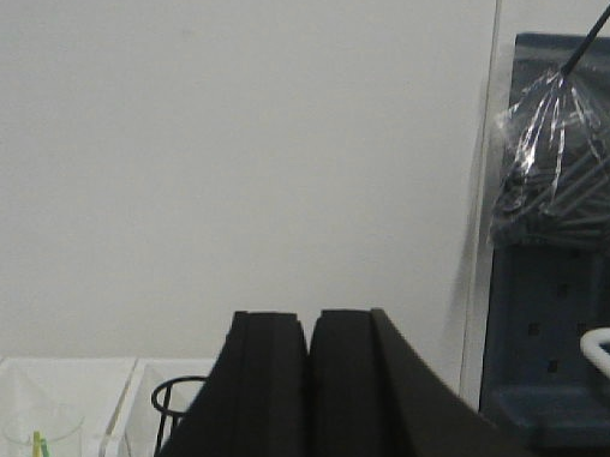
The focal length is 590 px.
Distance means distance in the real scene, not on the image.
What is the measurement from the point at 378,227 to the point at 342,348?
2.393 feet

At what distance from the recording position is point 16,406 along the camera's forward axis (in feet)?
2.461

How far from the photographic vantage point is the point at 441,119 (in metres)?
0.796

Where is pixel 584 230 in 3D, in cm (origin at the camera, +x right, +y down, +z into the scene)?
(34.9, 0.3, 75.1)

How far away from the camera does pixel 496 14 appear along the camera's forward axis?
769 millimetres

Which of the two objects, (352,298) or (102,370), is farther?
(352,298)

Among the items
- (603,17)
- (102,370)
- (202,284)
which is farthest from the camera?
(202,284)

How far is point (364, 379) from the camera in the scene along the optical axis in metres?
0.093

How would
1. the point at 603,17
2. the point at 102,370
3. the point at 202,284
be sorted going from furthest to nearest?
the point at 202,284
the point at 102,370
the point at 603,17

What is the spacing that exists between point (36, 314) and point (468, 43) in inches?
26.64

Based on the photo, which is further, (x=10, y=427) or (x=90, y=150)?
(x=90, y=150)

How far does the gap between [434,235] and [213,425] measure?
2.553 feet

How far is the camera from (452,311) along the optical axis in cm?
86.2

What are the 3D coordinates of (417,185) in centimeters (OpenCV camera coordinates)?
(15.4, -5.9, 81.4)

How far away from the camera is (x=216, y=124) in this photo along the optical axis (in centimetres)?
77.1

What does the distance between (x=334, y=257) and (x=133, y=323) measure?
28.8 cm

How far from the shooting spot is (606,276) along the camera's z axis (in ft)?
2.750

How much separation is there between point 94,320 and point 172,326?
0.103m

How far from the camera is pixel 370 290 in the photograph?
84.3 centimetres

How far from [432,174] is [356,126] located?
0.126m

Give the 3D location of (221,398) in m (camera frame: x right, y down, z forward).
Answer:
(-0.012, 0.024, 0.086)

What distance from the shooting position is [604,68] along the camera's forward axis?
2.473 feet
